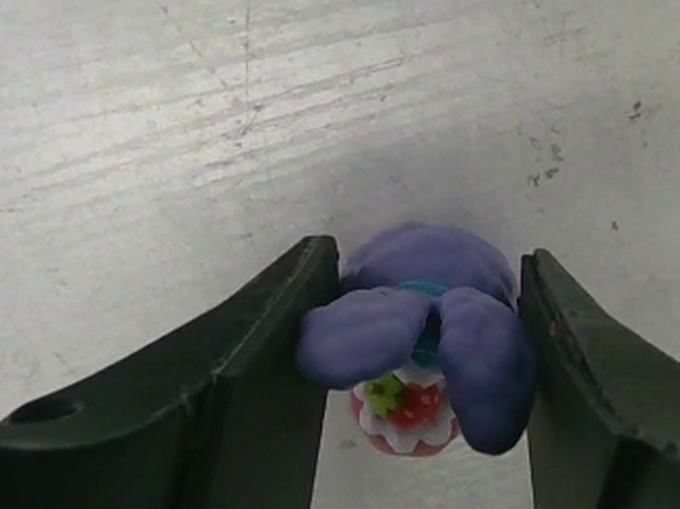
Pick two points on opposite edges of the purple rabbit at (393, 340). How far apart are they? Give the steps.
Real span ≈ 3.1 cm
Edges: (300, 340), (528, 340)
Span in pixels = 528 − 300 = 228 px
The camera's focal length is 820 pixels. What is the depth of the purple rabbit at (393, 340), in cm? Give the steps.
Depth = focal length × real span ÷ span in pixels = 820 × 3.1 ÷ 228 = 11.1 cm
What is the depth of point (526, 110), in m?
0.197
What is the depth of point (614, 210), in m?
0.200
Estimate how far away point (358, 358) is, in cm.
10.9
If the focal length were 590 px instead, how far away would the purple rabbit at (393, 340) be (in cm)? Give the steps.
Depth = focal length × real span ÷ span in pixels = 590 × 3.1 ÷ 228 = 8.0 cm
